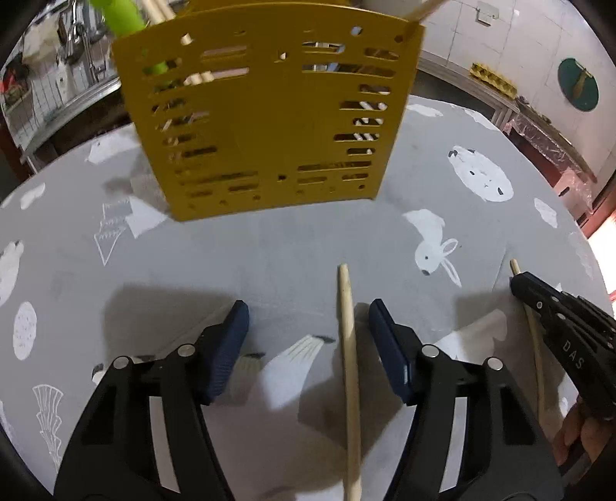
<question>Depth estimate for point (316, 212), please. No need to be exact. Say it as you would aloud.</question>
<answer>sixteen centimetres</answer>
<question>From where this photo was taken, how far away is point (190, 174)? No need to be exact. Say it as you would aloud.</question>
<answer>twelve centimetres</answer>
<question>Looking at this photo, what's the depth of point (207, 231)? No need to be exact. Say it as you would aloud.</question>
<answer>fifteen centimetres</answer>
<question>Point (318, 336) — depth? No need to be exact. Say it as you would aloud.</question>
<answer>eleven centimetres</answer>
